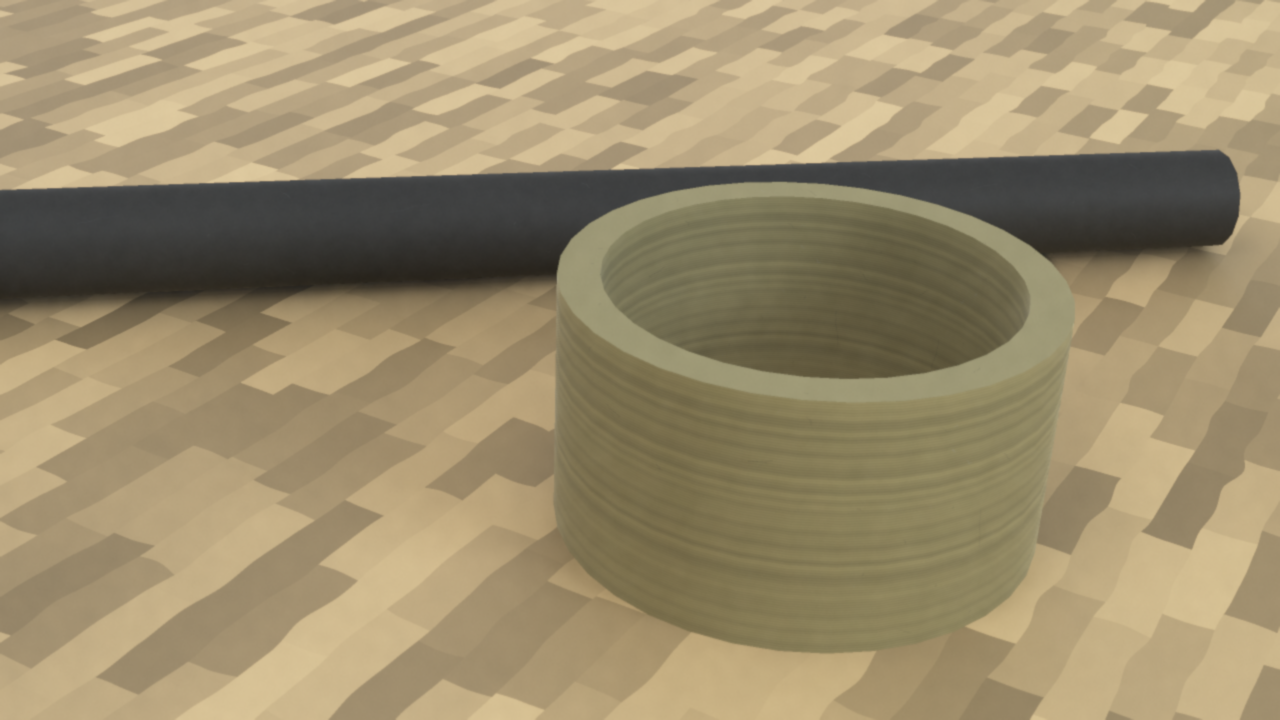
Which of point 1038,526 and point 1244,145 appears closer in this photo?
point 1038,526

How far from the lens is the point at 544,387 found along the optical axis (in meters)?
0.36

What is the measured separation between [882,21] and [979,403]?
373 millimetres

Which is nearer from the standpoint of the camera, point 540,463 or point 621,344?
point 621,344

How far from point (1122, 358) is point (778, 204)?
100 mm

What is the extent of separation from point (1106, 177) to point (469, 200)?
0.517ft

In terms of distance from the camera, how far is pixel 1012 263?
0.31 m

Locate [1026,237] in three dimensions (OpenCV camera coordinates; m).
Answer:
(0.095, -0.030, 0.419)

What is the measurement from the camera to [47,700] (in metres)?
0.27

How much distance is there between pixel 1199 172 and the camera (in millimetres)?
425

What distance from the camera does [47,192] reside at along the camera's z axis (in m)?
0.38

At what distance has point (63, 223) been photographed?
1.234 ft

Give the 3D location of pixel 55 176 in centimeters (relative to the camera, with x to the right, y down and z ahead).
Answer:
(-15.7, -4.9, 45.7)

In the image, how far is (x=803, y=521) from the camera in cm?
27.2

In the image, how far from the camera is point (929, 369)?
33.9 centimetres

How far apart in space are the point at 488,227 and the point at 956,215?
11.5 centimetres

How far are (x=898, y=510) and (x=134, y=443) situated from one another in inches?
6.11

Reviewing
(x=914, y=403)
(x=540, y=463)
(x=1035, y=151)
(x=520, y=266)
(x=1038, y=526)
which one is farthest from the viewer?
(x=1035, y=151)

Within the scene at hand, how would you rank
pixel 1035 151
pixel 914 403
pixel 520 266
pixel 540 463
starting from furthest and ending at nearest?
pixel 1035 151 > pixel 520 266 > pixel 540 463 > pixel 914 403

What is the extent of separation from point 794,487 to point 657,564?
3.1 centimetres

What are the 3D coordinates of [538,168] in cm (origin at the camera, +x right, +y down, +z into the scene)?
(-2.8, -5.4, 47.5)

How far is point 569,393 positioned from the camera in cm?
29.4

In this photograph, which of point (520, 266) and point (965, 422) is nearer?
point (965, 422)
